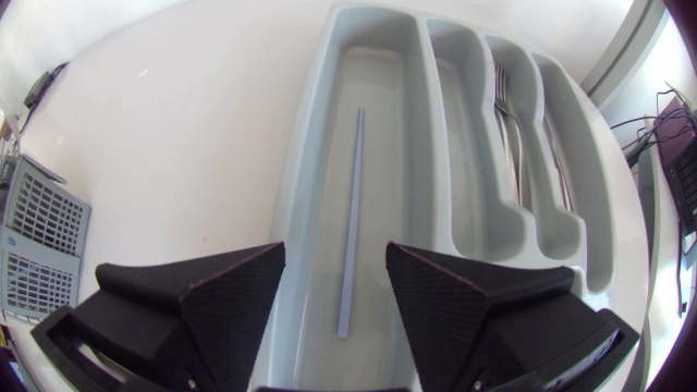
- matching blue-grey stick pixel: 353,219
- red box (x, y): Red box not found.
- depth at the surface at 298,59: 24 cm.
